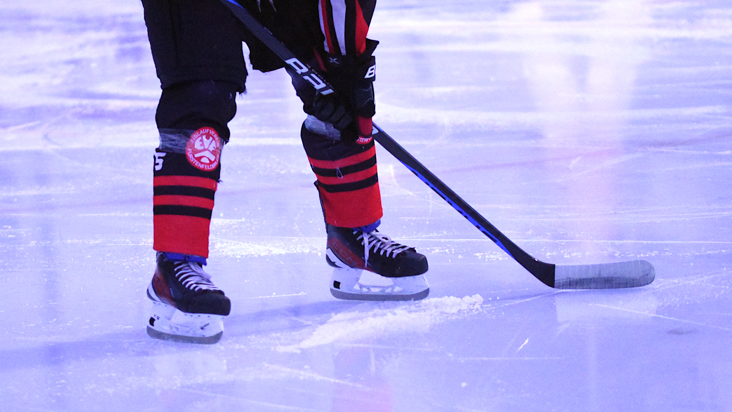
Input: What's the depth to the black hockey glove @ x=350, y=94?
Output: 342 cm
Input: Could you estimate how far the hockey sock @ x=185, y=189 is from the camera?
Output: 323 cm
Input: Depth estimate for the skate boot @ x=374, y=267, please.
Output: 360 cm
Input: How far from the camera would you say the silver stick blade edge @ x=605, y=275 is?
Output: 353 cm
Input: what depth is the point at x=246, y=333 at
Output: 325 cm
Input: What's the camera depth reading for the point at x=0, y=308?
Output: 343 cm
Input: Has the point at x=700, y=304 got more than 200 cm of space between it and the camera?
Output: yes
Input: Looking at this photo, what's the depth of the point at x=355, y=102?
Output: 342 cm
